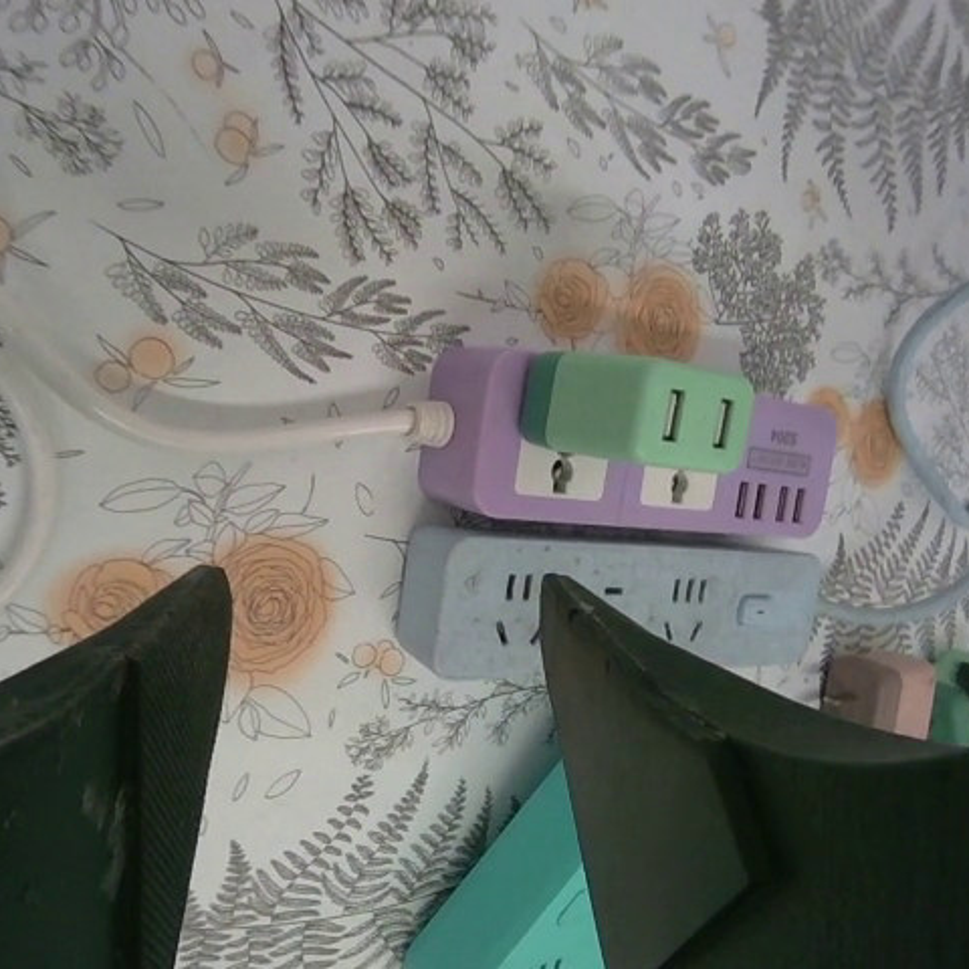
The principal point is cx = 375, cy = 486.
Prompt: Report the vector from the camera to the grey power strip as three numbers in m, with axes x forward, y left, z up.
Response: (0.285, -0.130, -0.044)

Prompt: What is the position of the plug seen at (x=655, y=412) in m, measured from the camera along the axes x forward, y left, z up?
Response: (0.187, -0.066, 0.017)

